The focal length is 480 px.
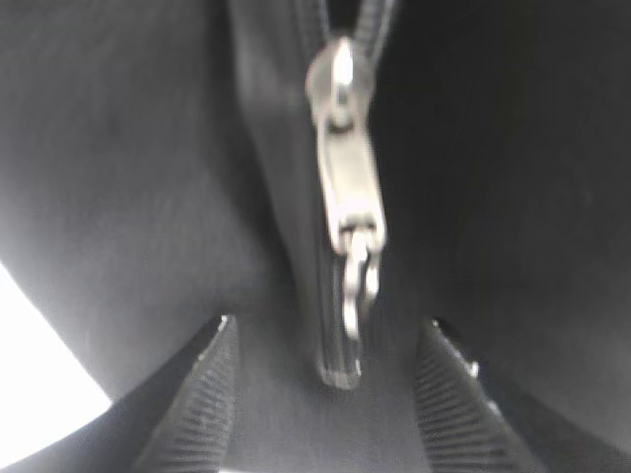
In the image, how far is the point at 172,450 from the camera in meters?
0.073

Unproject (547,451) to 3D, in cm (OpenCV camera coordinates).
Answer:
(3.1, 3.1, 6.7)

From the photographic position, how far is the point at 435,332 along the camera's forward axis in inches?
4.23

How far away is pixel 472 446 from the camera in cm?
8.0

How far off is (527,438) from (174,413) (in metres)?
0.053

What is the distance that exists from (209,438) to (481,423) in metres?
0.052

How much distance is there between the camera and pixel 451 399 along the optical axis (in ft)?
0.299

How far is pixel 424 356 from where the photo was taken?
0.358 ft

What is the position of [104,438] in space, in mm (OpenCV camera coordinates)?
(-30, 31, 69)

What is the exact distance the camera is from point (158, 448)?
0.222ft

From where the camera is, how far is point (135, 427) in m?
0.073

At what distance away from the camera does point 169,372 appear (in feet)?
0.293

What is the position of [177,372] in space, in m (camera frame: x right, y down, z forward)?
(-0.026, 0.028, 0.089)

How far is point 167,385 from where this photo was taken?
0.085 metres
